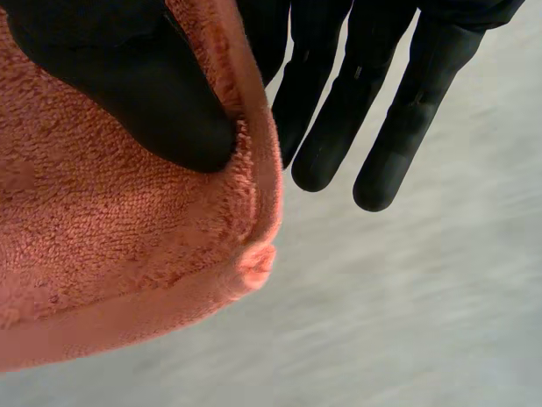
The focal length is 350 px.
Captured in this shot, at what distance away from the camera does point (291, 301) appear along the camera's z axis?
0.585 metres

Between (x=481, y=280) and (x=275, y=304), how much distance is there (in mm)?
406

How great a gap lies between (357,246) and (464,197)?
0.702 ft

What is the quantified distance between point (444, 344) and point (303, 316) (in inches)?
11.90

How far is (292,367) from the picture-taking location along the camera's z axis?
60.3 cm

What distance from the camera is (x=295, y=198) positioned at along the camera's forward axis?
1.844 ft

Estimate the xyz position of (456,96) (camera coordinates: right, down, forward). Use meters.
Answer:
(0.310, -0.178, 0.572)

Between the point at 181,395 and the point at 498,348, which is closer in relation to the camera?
the point at 181,395

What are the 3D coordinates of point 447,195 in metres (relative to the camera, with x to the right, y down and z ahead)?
(0.312, -0.015, 0.608)

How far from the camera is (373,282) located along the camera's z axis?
0.614 metres

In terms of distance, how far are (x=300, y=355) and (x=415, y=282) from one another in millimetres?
246

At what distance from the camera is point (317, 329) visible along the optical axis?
60.5cm

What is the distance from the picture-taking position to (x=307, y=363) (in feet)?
1.997

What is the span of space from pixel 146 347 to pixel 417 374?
0.507m

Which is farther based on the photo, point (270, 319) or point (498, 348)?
point (498, 348)

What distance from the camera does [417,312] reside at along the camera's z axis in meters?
0.645

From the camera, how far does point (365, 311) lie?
0.620 m

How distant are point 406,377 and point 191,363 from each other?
0.410m

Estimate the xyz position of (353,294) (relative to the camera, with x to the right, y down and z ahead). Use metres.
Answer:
(0.146, 0.160, 0.610)

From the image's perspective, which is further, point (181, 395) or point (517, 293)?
point (517, 293)

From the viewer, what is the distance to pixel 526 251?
67.8 centimetres
